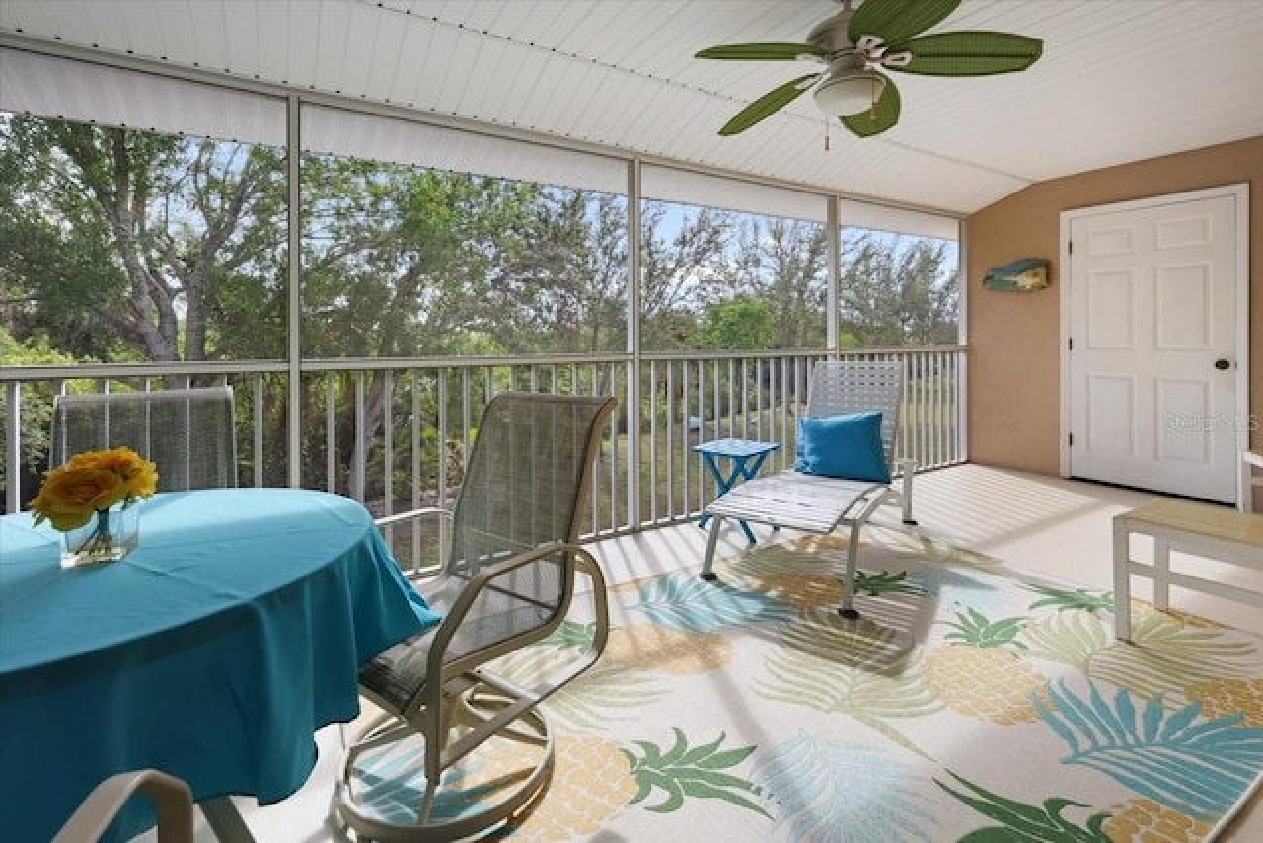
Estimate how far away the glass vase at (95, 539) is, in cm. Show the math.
Endpoints: (60, 542), (139, 530)
Real size ≈ 15.9 cm
Size in the image = √((139 - 60)² + (542 - 530)²) = 80 px
Focal length ≈ 670 px
Depth = focal length × real size / size in the image = 670 × 15.9 / 80 = 133.2 cm
